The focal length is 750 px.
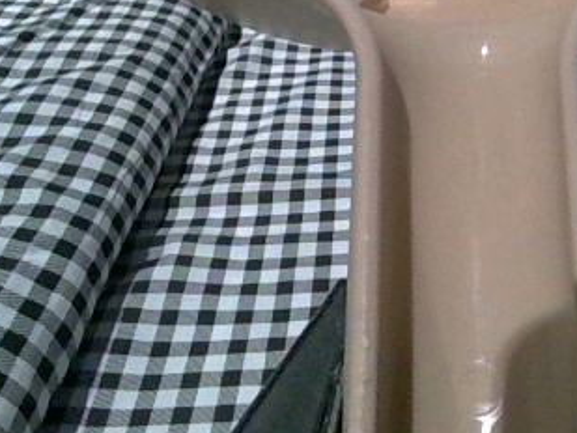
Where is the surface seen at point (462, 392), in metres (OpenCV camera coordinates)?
(0.019, 0.019, 0.082)

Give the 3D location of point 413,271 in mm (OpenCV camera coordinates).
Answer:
(15, 7, 89)

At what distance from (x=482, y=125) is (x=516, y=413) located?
3.6 cm

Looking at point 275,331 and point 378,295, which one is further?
point 275,331

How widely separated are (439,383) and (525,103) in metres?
0.037

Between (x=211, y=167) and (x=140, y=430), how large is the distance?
0.212 meters

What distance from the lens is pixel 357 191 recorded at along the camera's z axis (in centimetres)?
8.3

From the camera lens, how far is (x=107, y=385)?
40.6 cm

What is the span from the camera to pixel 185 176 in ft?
1.774

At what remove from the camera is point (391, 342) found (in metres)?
0.080

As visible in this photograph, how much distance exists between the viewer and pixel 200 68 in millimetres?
609

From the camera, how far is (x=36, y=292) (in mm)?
382

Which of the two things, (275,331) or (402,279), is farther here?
(275,331)

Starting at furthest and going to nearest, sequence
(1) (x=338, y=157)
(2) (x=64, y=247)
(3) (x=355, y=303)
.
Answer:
(1) (x=338, y=157)
(2) (x=64, y=247)
(3) (x=355, y=303)

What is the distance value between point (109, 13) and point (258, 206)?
0.692 feet

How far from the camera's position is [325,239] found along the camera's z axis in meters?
0.472

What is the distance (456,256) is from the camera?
0.089m

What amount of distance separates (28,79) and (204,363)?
9.43 inches

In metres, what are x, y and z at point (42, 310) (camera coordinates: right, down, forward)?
(-0.115, 0.044, 0.377)

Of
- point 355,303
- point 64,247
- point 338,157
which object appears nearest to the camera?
point 355,303

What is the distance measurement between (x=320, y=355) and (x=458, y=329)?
0.016 meters

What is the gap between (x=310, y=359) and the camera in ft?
0.274

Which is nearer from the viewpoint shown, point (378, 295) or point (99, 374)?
point (378, 295)
